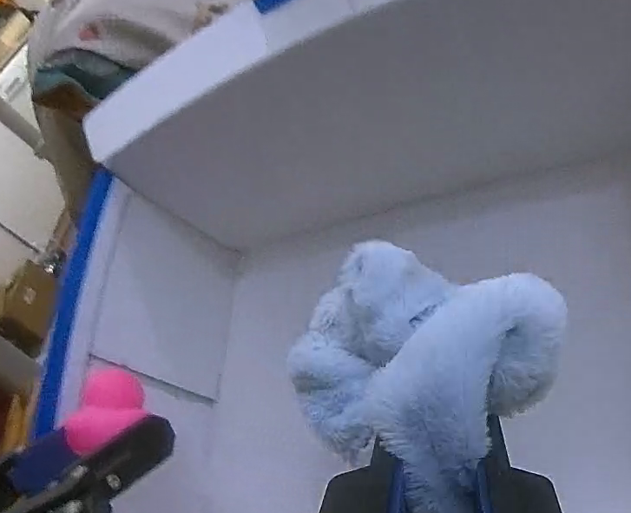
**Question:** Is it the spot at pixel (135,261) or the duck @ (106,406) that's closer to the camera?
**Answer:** The duck @ (106,406).

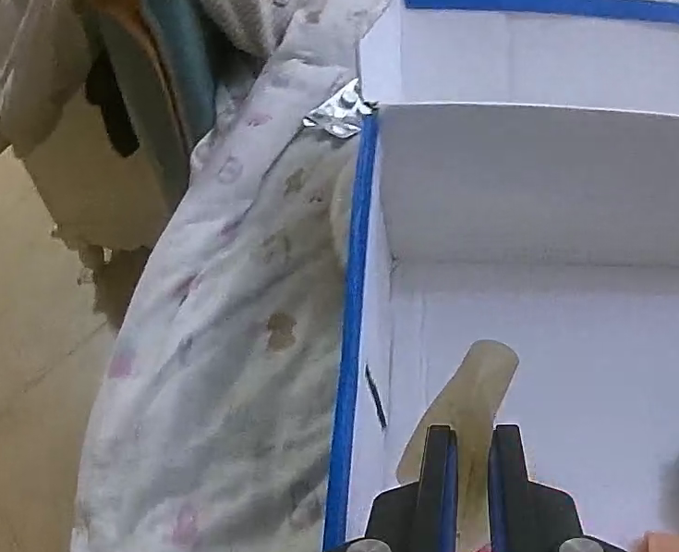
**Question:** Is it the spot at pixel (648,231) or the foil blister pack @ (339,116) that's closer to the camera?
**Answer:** The spot at pixel (648,231).

